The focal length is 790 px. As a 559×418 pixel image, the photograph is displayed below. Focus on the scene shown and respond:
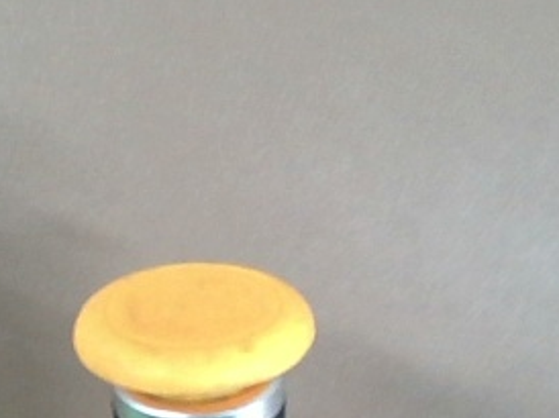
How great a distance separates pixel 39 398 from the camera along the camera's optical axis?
9.36 inches

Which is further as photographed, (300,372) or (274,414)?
(300,372)

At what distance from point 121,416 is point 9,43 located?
5.71 inches

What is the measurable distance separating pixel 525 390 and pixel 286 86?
4.94 inches

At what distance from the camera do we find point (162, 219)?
0.792ft

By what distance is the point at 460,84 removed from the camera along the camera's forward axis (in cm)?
25.2

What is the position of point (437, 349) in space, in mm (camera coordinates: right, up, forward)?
(51, -46, 254)

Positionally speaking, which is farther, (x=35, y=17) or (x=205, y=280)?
(x=35, y=17)

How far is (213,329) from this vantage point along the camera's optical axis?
4.84 inches

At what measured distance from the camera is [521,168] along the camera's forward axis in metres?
0.255

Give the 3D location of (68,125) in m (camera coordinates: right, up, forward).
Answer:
(-0.063, 0.024, 0.237)

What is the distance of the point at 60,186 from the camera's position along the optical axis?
0.237 metres

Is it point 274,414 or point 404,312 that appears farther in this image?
point 404,312

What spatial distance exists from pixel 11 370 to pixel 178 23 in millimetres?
116

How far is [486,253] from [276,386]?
5.66 inches

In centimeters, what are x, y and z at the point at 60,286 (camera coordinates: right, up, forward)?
(-6.7, -2.4, 23.8)

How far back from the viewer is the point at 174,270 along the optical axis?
140mm

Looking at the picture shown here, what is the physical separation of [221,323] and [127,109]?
0.129 metres

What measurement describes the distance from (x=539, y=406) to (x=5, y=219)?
181 mm

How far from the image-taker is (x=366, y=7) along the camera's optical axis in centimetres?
24.7

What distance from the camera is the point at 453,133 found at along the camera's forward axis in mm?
252
